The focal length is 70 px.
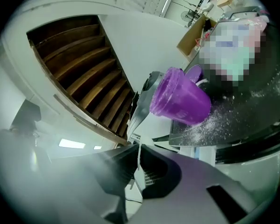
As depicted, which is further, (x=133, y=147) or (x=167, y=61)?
(x=167, y=61)

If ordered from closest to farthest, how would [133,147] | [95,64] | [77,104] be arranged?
1. [133,147]
2. [77,104]
3. [95,64]

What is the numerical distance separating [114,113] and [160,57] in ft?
4.96

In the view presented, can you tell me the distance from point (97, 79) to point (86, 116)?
26.49 inches

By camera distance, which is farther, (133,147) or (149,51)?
(149,51)

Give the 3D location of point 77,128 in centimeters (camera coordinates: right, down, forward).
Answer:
(-198.4, 53.2, 182.5)

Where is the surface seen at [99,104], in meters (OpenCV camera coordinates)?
(-0.764, -0.149, 1.246)

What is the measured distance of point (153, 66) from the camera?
1374 mm

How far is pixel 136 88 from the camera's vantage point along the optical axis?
193.5 cm

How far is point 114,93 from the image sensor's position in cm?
144.3

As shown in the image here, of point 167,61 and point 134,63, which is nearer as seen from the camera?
point 167,61

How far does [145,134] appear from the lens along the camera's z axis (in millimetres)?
623

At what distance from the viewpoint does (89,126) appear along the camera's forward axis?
4.585 ft

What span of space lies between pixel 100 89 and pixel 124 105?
850mm

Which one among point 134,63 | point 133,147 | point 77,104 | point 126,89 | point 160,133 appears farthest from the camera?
point 126,89

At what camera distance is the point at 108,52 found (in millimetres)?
1154

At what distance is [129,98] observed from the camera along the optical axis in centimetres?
206.2

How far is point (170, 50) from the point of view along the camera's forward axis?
102.0cm

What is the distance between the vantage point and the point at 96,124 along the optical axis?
1.50 meters

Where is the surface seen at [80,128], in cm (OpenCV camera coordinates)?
(-199.6, 55.9, 196.4)

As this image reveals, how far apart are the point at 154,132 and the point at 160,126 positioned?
0.08m

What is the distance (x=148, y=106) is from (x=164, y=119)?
167 millimetres

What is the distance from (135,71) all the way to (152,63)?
449 millimetres
